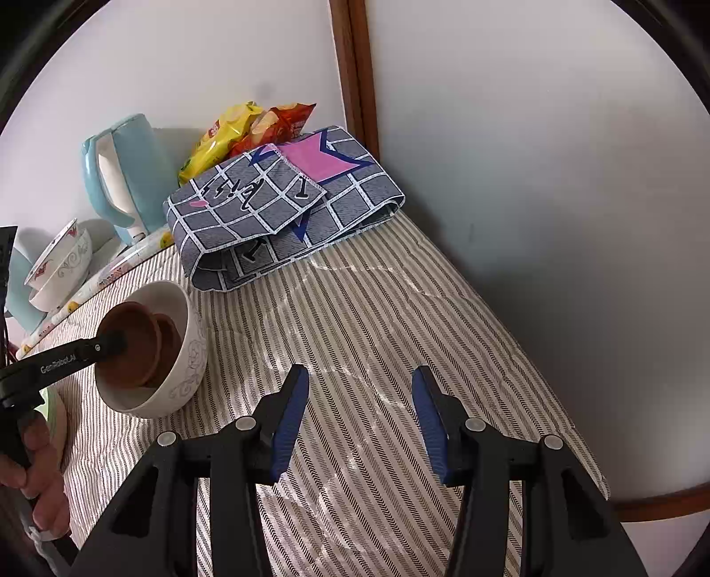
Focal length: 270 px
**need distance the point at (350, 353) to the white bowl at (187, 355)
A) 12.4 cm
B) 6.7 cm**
A)

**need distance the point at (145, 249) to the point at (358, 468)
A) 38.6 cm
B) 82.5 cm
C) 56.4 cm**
A)

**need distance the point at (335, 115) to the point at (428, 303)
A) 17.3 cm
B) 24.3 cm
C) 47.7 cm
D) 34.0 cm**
C)

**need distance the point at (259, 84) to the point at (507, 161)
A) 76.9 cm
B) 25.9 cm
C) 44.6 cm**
C)

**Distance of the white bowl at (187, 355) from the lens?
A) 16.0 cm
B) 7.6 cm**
A)

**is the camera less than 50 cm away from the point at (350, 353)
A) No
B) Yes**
B)

